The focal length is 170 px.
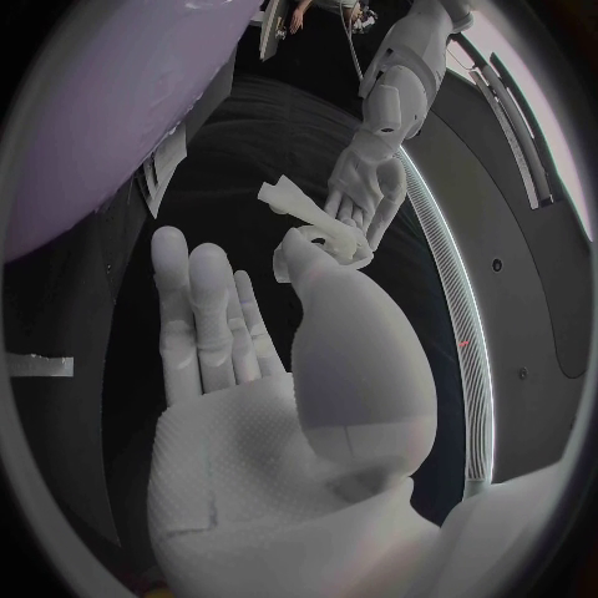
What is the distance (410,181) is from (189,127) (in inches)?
76.49

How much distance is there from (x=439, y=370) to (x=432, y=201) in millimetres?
1208

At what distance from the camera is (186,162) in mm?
600

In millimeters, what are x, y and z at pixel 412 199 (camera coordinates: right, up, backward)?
(1210, 802, -1356)

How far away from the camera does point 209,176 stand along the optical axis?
618 mm

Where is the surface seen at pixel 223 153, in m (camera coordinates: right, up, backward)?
(-0.359, 0.585, -0.690)

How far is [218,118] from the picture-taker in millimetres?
797

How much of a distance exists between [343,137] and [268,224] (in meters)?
1.33

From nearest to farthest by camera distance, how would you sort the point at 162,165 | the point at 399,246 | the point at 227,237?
the point at 162,165 → the point at 227,237 → the point at 399,246

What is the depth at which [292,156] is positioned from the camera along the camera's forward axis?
0.87m

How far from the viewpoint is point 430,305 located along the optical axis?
0.93m

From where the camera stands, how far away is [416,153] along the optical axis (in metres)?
1.25

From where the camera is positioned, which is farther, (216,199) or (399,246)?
(399,246)

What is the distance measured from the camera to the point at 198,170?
610 millimetres

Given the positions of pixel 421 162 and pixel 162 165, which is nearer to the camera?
pixel 162 165

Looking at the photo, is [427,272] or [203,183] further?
[427,272]

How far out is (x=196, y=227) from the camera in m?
0.53

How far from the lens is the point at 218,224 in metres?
0.56

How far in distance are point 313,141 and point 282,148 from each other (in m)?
0.34

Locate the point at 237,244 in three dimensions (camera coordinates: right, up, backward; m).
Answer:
(-0.199, 0.149, -0.557)

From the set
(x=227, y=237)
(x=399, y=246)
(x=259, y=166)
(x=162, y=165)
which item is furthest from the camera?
(x=399, y=246)

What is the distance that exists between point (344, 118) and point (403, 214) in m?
1.34

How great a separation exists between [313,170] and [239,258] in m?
0.68
